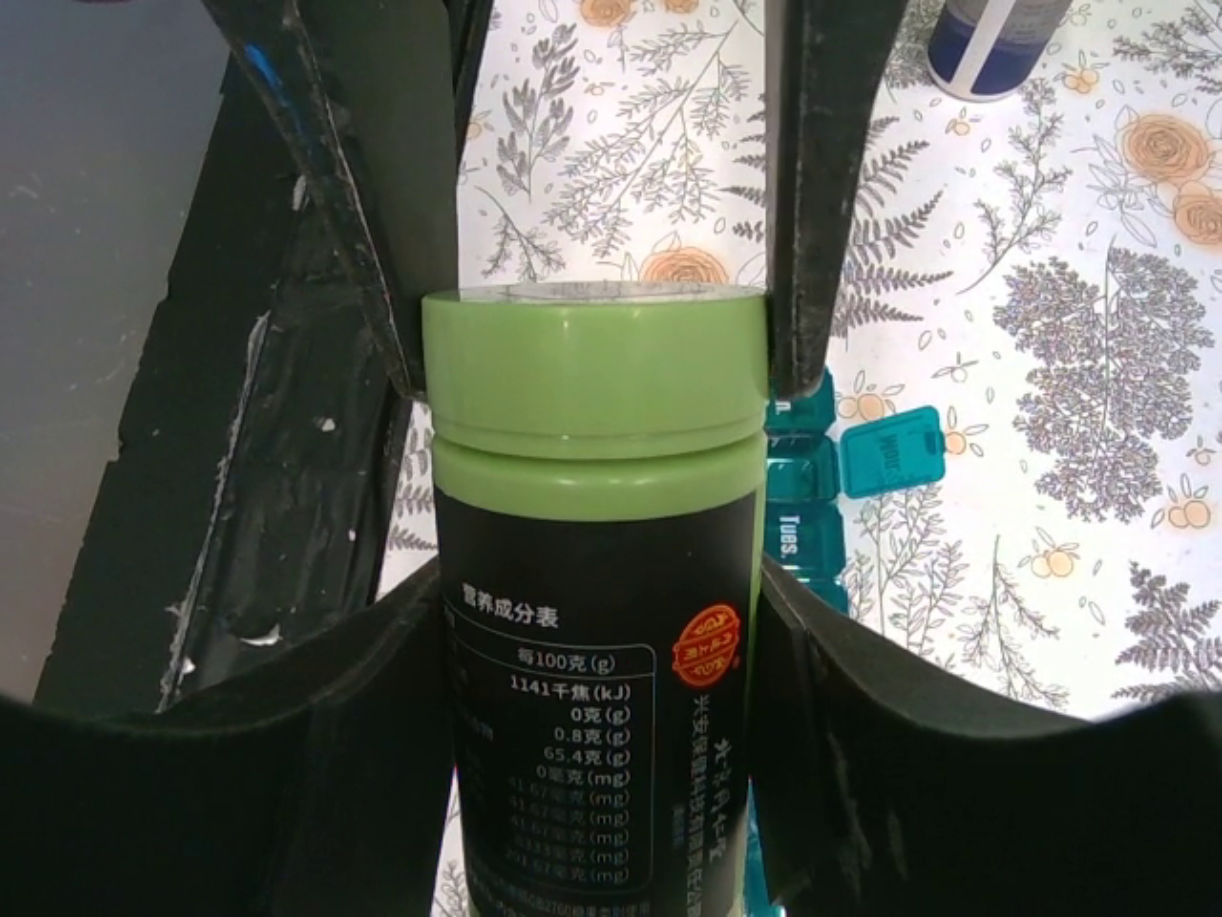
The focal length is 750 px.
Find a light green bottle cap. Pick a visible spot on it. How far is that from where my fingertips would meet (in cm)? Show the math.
Where the fingertips would meet: at (604, 563), depth: about 14.9 cm
Light green bottle cap: at (545, 371), depth: about 8.7 cm
Ahead = object depth - fingertip depth = 8.7 - 14.9 = -6.2 cm
Right of the fingertips: about -0.6 cm
Down from the fingertips: about -3.0 cm
Total distance = sqrt(ahead^2 + right^2 + down^2) = sqrt((-6.2)^2 + (-0.6)^2 + (-3.0)^2) = 6.9 cm
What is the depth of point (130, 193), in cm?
37.3
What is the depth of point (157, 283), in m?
0.35
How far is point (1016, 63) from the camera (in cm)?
34.0
